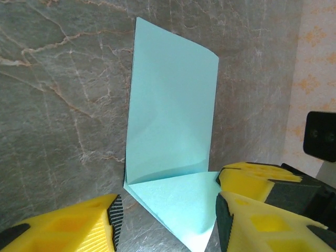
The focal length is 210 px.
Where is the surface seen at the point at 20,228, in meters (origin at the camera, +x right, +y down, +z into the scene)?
(-0.047, 0.033, 0.066)

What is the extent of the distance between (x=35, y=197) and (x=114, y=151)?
42mm

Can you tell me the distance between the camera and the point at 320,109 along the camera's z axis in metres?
0.593

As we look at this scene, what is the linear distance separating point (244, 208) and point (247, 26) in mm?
246

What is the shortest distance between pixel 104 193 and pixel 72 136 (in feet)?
0.124

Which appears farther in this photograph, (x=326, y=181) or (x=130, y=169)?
(x=326, y=181)

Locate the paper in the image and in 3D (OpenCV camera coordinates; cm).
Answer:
[171,121], at (0.4, -0.4, 15.1)

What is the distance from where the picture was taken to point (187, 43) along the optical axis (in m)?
0.156

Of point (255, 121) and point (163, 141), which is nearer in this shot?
point (163, 141)

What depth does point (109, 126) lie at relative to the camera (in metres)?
0.110

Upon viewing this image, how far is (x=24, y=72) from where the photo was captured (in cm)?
7.7

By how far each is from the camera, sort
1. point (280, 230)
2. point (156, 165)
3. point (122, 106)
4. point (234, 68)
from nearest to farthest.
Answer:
point (280, 230), point (122, 106), point (156, 165), point (234, 68)

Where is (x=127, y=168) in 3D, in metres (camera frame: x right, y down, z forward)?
(-0.022, 0.025, 0.123)

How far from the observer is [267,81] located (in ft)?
1.162

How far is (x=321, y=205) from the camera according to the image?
159 millimetres

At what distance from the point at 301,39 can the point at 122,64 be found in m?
0.709

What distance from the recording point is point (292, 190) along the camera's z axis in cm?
14.8

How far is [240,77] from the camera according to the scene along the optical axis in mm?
252
